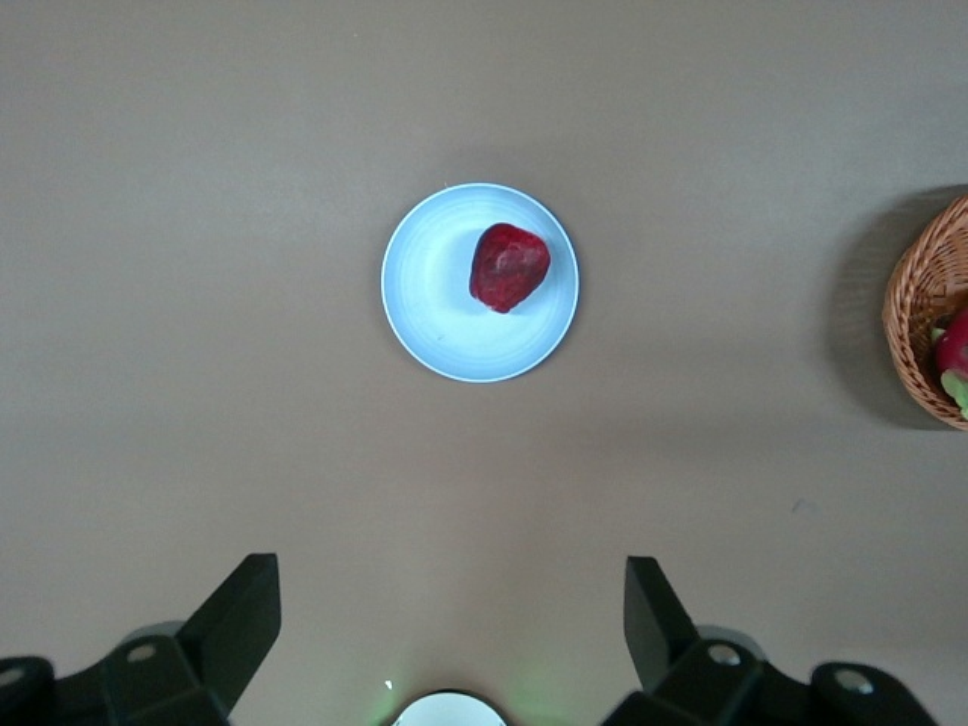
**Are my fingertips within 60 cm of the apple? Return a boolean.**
True

